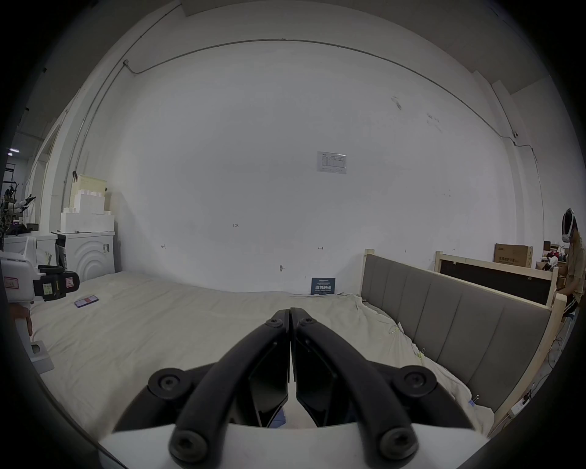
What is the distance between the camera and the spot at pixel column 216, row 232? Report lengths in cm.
119 centimeters
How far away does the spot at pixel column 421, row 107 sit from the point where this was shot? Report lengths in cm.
126 centimeters
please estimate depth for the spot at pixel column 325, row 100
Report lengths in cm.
120 centimeters
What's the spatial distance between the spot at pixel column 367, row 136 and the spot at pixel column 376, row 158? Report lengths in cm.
22 centimeters
